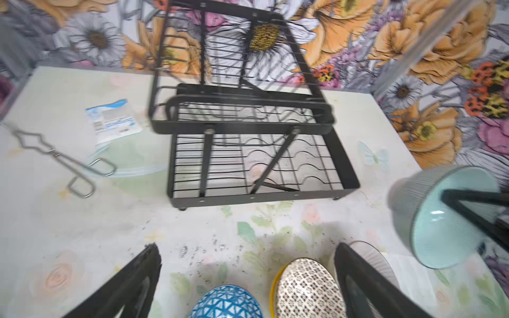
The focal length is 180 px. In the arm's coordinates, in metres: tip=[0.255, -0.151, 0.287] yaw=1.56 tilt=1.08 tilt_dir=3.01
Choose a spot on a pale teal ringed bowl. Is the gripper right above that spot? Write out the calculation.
Pale teal ringed bowl: at (446, 237)
Spot straight below the gripper: (211, 276)
Error right in the picture ≈ 0.259 m
Error up in the picture ≈ 0.029 m
Picture right, in the arm's axes = (cos(yaw), sin(yaw)) = (cos(1.56), sin(1.56)) = (0.011, 1.000)
Picture up, in the arm's axes = (-sin(yaw), cos(yaw)) = (-1.000, 0.011)
Move = error right × picture right + error up × picture up = 0.259 × (0.011, 1.000) + 0.029 × (-1.000, 0.011) = (-0.026, 0.259) m
New position = tip + move = (0.255, -0.151) + (-0.026, 0.259) = (0.229, 0.108) m
Distance to move = √((-0.026)² + 0.259²) = 0.260 m
Lined up (within 0.02 m)? 0.260 ≥ 0.02, so no
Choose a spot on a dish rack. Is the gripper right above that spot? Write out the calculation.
Dish rack: at (232, 128)
Spot straight below the gripper: (211, 276)
Error right in the picture ≈ -0.006 m, after correcting for the viewing angle (in raw pixels, the point is right of the landing spot)
Error up in the picture ≈ 0.114 m
Picture right, in the arm's axes = (cos(yaw), sin(yaw)) = (cos(1.56), sin(1.56)) = (0.011, 1.000)
Picture up, in the arm's axes = (-sin(yaw), cos(yaw)) = (-1.000, 0.011)
Move = error right × picture right + error up × picture up = -0.006 × (0.011, 1.000) + 0.114 × (-1.000, 0.011) = (-0.114, -0.005) m
New position = tip + move = (0.255, -0.151) + (-0.114, -0.005) = (0.141, -0.156) m
Distance to move = √((-0.114)² + (-0.005)²) = 0.114 m
Lined up (within 0.02 m)? 0.114 ≥ 0.02, so no
